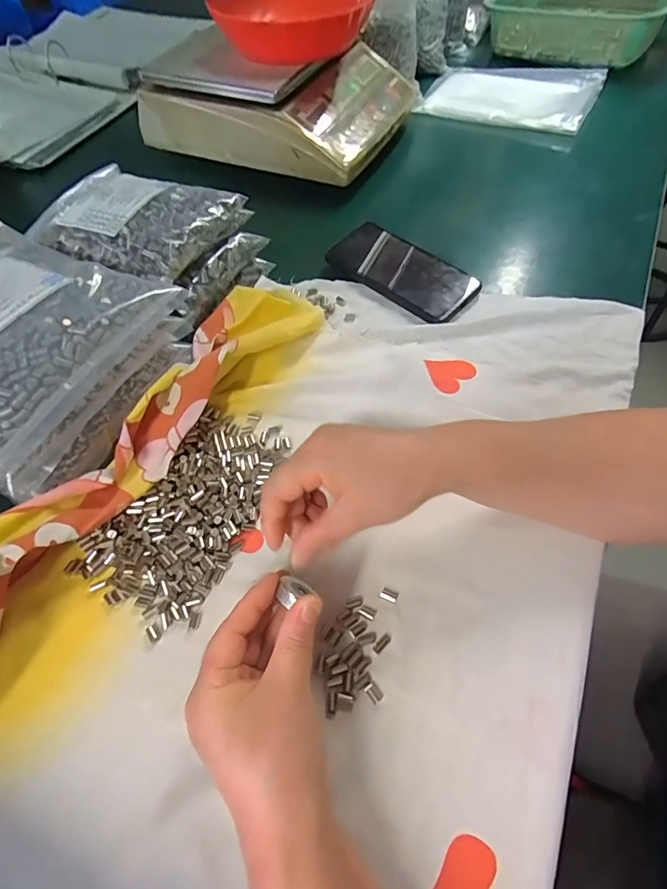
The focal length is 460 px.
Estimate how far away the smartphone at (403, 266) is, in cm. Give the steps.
Edge pixels: (336, 242), (462, 309)
Actual size parallel to the image plane ≈ 15.4 cm
Size in the image = √((462 - 336)² + (309 - 242)²) = 143 px
Depth = focal length · actual size / size in the image = 460 · 15.4 / 143 = 49.5 cm
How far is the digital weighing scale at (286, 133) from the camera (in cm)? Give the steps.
Edge pixels: (140, 135), (418, 97)
Actual size parallel to the image plane ≈ 40.7 cm
Size in the image = √((418 - 140)² + (135 - 97)²) = 281 px
Depth = focal length · actual size / size in the image = 460 · 40.7 / 281 = 66.6 cm
